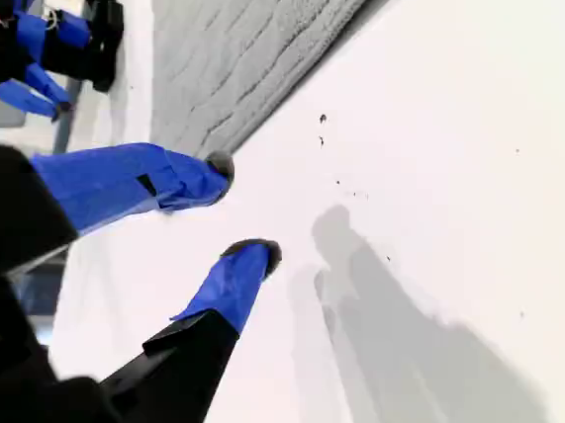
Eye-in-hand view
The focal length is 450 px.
[request] Camera distance of the surface at (422, 320)?
(A) 9.2 inches
(B) 4.5 inches
[reply] (B) 4.5 inches
[request] Camera distance of the towel at (240, 46)?
(A) 16.2 inches
(B) 8.9 inches
[reply] (B) 8.9 inches
[request] Camera distance of the surface at (180, 37)?
(A) 6.8 inches
(B) 12.6 inches
(C) 3.7 inches
[reply] (B) 12.6 inches
[request] Camera distance of the surface at (300, 84)?
(A) 13.3 inches
(B) 7.0 inches
[reply] (B) 7.0 inches
[request] Camera distance of the surface at (434, 180)?
(A) 9.2 inches
(B) 4.5 inches
[reply] (B) 4.5 inches
[request] Camera distance of the surface at (486, 176)?
(A) 8.4 inches
(B) 4.1 inches
[reply] (B) 4.1 inches
[request] Find the distance between the surface at (164, 285) and the camera.
(A) 47.2 inches
(B) 11.4 inches
(C) 23.2 inches
[reply] (B) 11.4 inches
